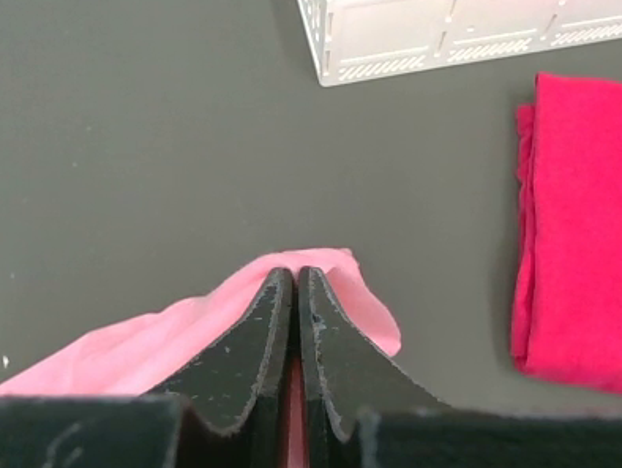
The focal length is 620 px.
Q: From where this photo was taken, how far away is the spot at (x=311, y=339), in cm?
A: 10.0 cm
Q: Please estimate how far the spot at (x=409, y=54) lies from the spot at (x=621, y=179). (in cm)
A: 15.8 cm
Q: what is distance of the spot at (x=32, y=318) to the camera
(in cm)
A: 36.5 cm
Q: Report the depth value at the spot at (x=390, y=168). (in cm)
A: 40.9 cm
Q: How far is the spot at (x=32, y=318) located from the spot at (x=311, y=339), in cm?
A: 31.4 cm
Q: What's the depth of the spot at (x=409, y=54) in this frame, in cm?
A: 41.9 cm
Q: How far are the spot at (x=14, y=90) and the spot at (x=379, y=59) from each other, in cm?
A: 25.4 cm
